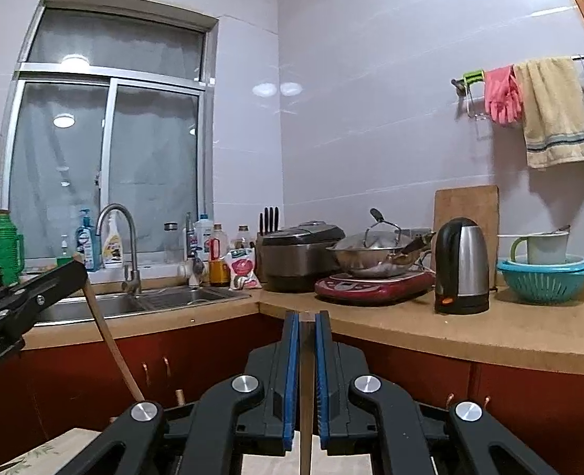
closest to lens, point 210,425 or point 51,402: point 210,425
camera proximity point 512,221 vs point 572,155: point 572,155
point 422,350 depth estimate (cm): 59.5
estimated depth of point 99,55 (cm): 137.1
